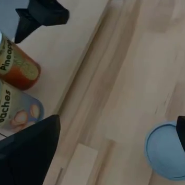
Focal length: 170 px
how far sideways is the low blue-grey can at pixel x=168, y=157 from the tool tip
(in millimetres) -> My estimate is 62 millimetres right.
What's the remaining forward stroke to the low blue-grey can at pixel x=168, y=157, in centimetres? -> Around 6.4 centimetres to go.
